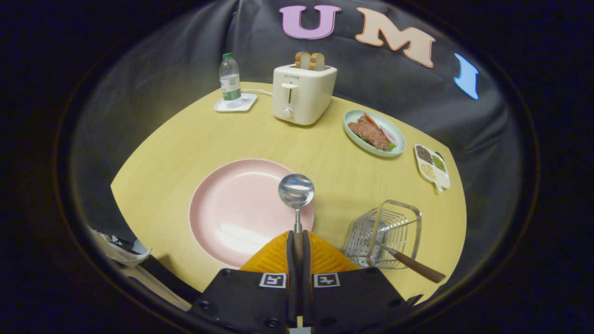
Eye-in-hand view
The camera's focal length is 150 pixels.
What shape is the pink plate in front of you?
The pink plate is round.
What's the depth of the pink plate at pixel (x=236, y=208) in this frame?
Around 24.3 centimetres.
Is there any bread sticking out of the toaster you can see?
Yes, there is.
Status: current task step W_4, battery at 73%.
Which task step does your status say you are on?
My status says I am on task step W_4.
The surface at (x=208, y=183) and the white toaster at pixel (x=301, y=95): which is further from the camera?
The white toaster at pixel (x=301, y=95).
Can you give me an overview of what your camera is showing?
I'm looking at a pale yellow table with a pink plate, a white toaster holding bread, a water bottle, a dish of food, a small divided dish and a wire basket. My gripper is at the bottom of the view, with a shiny metal utensil extending from it. Behind the table is a dark backdrop with large coloured letters on it.
